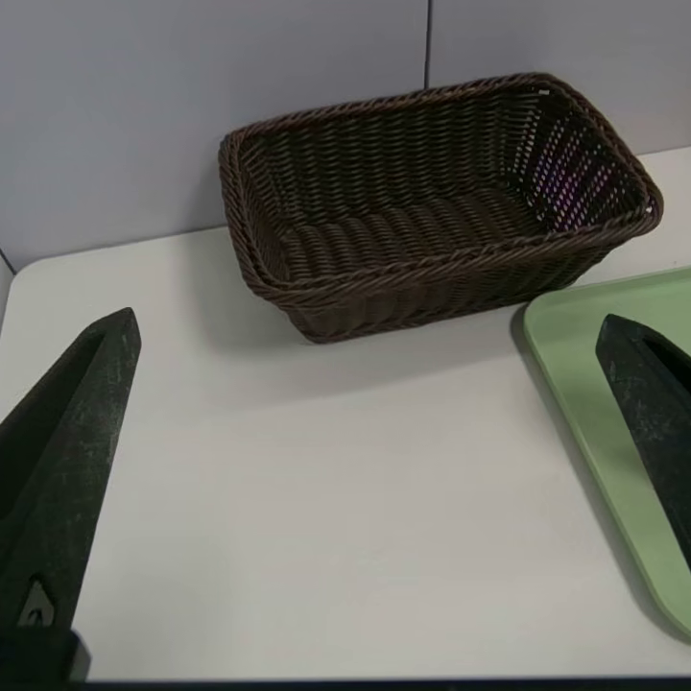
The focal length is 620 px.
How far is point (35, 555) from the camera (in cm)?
7.4
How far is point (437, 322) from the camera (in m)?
0.50
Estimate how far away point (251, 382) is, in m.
0.48
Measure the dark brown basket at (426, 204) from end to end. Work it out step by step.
Actual size ≈ 29.8 cm
Edge pixels: (233, 242), (640, 165)
Size in pixels = √((640 − 233)² + (242 − 165)²) = 414 px
